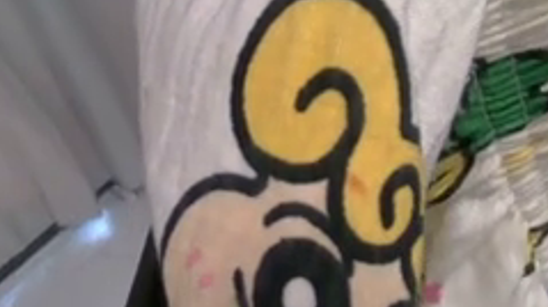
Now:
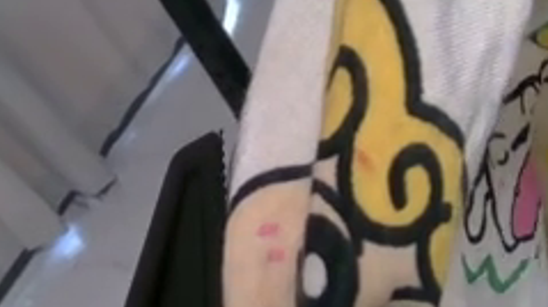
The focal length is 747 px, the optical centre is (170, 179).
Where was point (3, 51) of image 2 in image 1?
[89, 36]
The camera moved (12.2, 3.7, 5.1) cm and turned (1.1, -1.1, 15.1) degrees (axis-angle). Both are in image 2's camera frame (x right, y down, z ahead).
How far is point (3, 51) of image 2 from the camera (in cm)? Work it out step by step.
In image 1: (89, 36)
Lens distortion: small
With the camera's turn undone = (89, 36) rotated by (-1.1, 1.1, -15.1) degrees = (71, 75)
Parallax in x = 71 − 3 = 68 px
Pixels from centre = 71 − 170 = -99 px
Depth = (focal length × move right − pixels from centre × move ahead) ÷ parallax = (747 × 12.2 − (-99) × 5.1) ÷ 68 = (9113.4 − (-504.9)) ÷ 68 = 9618.3 ÷ 68 = 141.4 cm
